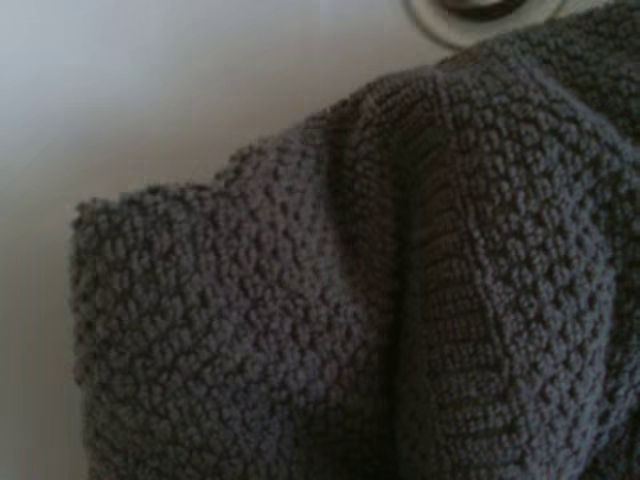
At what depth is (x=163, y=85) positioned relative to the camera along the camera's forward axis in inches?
7.30

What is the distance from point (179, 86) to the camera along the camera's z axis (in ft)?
0.610

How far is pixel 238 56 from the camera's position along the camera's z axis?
0.611ft

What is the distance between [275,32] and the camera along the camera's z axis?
0.186 meters

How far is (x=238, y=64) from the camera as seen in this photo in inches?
7.34

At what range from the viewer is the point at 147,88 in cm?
18.5

